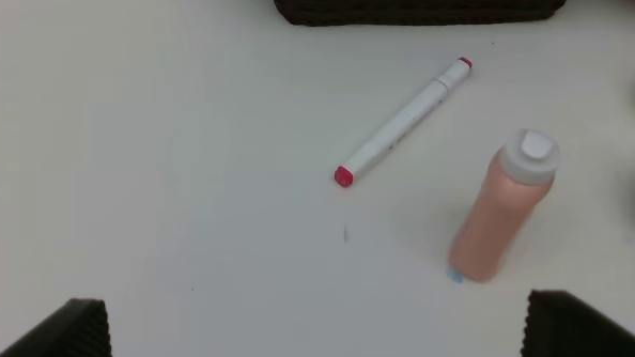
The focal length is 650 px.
* **distance from fingertips to the marker (inches):** 13.8
* **end effector tip to the pink bottle distance (inches):** 10.0
